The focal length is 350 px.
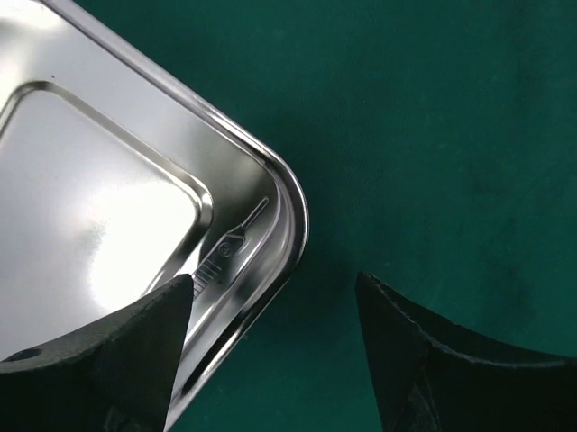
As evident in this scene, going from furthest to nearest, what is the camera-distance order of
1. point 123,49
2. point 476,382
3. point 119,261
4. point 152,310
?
1. point 119,261
2. point 123,49
3. point 152,310
4. point 476,382

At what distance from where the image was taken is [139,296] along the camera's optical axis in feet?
0.539

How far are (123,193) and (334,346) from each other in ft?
0.397

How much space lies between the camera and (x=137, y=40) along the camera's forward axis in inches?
5.41

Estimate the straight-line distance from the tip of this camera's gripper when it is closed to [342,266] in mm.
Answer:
33

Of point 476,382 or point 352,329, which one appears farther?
point 352,329

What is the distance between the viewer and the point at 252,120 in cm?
14.5

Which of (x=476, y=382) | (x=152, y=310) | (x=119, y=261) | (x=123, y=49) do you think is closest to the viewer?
(x=476, y=382)

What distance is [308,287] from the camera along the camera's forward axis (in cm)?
16.4

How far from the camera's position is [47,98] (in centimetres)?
14.2

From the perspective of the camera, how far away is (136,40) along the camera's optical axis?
0.137 meters

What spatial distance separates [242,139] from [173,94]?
0.033 metres

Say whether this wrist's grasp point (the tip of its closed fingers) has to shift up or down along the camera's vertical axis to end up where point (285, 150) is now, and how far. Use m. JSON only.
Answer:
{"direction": "up", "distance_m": 0.053}

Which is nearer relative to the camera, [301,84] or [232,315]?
[301,84]

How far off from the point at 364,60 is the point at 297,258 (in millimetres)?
88

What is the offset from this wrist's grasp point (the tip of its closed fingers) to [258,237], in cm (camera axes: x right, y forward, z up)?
(-0.8, 0.9, 1.6)

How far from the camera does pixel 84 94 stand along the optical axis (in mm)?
142

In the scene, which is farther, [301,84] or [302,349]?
[302,349]

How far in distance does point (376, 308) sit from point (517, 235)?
8.6cm

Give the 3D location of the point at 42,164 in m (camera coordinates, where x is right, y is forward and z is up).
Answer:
(-0.108, 0.149, 0.023)

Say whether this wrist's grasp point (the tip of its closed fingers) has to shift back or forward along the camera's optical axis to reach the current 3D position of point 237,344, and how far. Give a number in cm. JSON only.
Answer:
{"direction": "forward", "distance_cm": 2.2}

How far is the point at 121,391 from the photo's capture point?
0.084m

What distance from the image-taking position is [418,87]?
14.3cm

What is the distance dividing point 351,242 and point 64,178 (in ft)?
0.421

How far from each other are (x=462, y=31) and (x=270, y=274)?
0.422ft

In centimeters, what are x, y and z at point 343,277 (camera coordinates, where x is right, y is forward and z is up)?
(2.3, 16.3, -2.7)

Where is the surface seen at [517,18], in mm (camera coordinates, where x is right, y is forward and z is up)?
(88, 137, 79)
